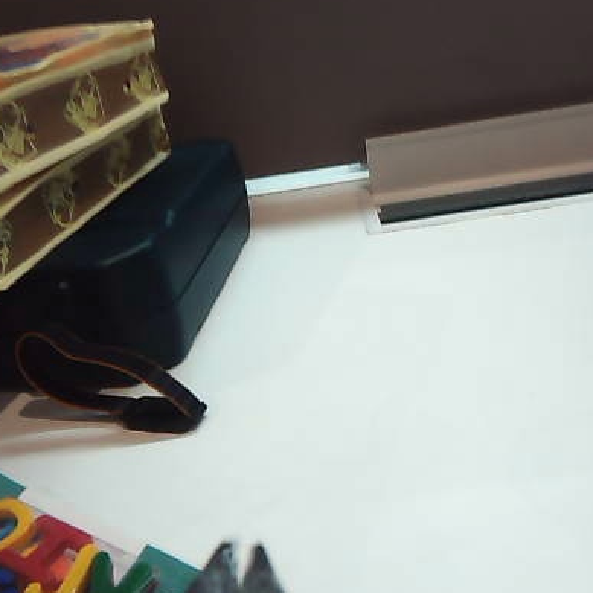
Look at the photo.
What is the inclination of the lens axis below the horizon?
Around 27°.

